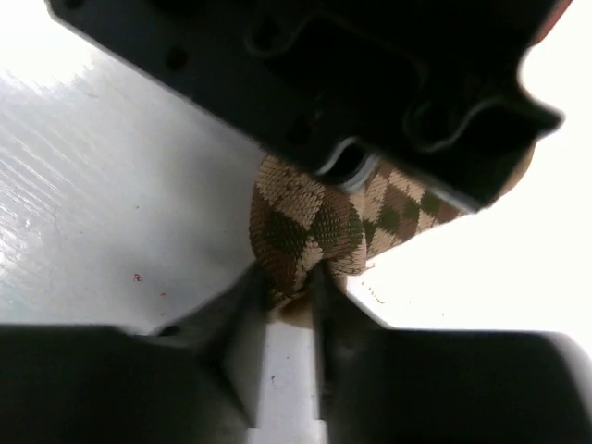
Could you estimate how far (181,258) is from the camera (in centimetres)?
14.2

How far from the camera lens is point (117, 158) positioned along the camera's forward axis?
13.1cm

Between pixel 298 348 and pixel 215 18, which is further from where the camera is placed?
pixel 298 348

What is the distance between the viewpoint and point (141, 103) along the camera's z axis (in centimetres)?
13.3

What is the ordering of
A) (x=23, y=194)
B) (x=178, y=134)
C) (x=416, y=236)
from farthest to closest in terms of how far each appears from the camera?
(x=416, y=236) → (x=178, y=134) → (x=23, y=194)

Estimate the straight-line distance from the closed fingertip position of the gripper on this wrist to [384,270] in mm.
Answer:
62

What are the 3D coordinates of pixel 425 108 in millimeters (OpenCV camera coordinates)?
(13, -12, 38)

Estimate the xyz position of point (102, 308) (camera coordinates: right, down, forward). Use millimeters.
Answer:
(-73, 32, 130)

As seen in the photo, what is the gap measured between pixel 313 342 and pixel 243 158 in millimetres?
90

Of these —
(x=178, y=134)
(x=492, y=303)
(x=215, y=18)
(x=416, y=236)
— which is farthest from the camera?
(x=492, y=303)

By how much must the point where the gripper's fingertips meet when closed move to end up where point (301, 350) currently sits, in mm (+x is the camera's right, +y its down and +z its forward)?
(4, 42, 19)

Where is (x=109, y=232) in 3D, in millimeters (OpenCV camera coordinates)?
(-70, 4, 130)

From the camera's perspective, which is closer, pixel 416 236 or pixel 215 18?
pixel 215 18

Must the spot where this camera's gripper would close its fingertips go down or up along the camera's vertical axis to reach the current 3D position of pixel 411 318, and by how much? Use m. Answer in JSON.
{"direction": "down", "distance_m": 0.035}

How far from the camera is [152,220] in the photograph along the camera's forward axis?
13.7 centimetres

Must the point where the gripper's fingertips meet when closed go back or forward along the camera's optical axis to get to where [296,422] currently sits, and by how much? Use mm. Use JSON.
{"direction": "forward", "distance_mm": 19}

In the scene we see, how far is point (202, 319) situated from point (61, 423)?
5.5 centimetres

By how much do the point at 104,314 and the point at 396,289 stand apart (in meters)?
0.137

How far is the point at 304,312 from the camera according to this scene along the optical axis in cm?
12.9

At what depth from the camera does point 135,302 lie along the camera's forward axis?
13.5cm

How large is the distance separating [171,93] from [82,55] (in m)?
0.031

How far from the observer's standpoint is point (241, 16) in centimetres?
4.4

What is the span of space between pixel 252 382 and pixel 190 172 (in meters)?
0.085

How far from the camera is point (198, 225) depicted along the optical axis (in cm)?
14.5

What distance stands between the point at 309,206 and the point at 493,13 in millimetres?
87

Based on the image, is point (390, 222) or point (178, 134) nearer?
point (178, 134)

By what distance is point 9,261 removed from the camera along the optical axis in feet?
0.386
